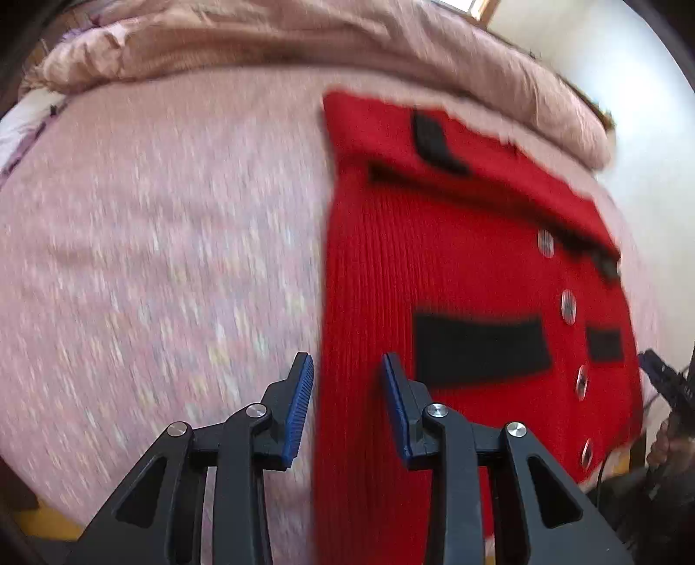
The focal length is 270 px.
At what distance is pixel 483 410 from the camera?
0.126 metres

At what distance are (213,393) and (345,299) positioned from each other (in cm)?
8.2

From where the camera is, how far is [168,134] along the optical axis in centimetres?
18.3

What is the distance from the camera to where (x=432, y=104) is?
0.326 meters

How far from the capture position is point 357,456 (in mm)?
105

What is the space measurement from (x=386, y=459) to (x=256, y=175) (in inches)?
7.69

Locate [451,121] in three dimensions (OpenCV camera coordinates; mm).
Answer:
(140, -232, 289)

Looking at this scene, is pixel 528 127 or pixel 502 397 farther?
pixel 528 127

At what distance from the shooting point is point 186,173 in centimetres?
16.1

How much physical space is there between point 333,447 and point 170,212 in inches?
6.67

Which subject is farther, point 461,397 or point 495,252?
point 495,252

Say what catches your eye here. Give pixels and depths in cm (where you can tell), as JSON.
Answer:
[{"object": "rumpled pink duvet", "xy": [304, 39]}, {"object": "pink floral bed sheet", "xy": [151, 239], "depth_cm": 13.1}, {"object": "red knit cardigan", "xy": [435, 260], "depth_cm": 16.2}]

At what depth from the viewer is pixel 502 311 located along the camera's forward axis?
15.8cm

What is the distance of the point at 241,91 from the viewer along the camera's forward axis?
0.240 metres

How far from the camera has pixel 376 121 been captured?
0.206 m

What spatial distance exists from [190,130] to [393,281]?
0.778 ft

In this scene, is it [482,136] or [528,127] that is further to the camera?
[528,127]

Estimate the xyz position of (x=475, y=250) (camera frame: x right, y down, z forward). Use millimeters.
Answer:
(93, -30, 177)
